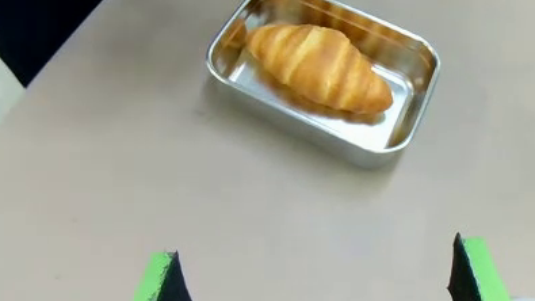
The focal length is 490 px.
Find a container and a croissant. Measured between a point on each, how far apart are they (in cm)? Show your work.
Container: at (402, 57), depth ≈ 45.2 cm
Croissant: at (312, 58), depth ≈ 42.9 cm
Difference across the image ≈ 8.5 cm
Depth difference = 45.2 − 42.9 = 2.3 cm
Total distance = √(difference across the image² + depth difference²) = √(8.5² + 2.3²) = 8.8 cm
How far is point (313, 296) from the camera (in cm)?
36.7
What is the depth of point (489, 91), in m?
0.482
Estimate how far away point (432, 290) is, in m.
0.377
